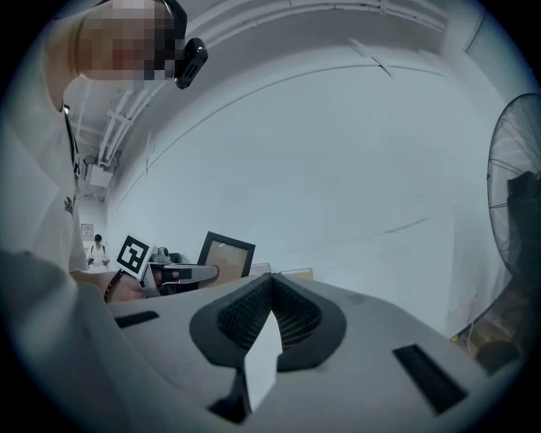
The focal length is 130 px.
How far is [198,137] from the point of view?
0.888m

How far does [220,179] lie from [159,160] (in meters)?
1.062

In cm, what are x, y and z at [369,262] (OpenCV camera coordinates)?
(45.9, 21.7, 49.7)

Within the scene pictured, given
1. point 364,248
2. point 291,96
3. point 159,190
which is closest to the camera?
point 364,248

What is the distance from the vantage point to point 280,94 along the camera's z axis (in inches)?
26.27

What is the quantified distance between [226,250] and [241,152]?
2.204 ft

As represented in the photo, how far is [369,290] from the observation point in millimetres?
485

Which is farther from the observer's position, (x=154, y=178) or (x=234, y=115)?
(x=154, y=178)

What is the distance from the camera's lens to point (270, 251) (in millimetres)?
654

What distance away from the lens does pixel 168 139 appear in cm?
107.3

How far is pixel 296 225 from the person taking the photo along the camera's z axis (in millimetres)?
616

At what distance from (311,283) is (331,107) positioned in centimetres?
88.8

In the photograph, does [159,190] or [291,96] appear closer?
[291,96]

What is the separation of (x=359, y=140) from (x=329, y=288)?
2.444ft

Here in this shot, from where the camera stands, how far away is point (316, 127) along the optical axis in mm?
594

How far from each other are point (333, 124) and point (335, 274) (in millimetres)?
774

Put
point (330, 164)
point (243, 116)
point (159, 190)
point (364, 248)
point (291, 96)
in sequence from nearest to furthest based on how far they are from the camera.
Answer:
point (364, 248), point (330, 164), point (291, 96), point (243, 116), point (159, 190)

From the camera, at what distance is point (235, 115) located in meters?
0.770

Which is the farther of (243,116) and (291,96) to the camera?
(243,116)

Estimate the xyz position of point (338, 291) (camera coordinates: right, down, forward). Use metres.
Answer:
(0.045, 0.050, 0.073)

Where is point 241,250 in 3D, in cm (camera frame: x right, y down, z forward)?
(-6.2, 7.4, 27.2)

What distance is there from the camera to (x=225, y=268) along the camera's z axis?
0.810ft

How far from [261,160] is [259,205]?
0.258 metres
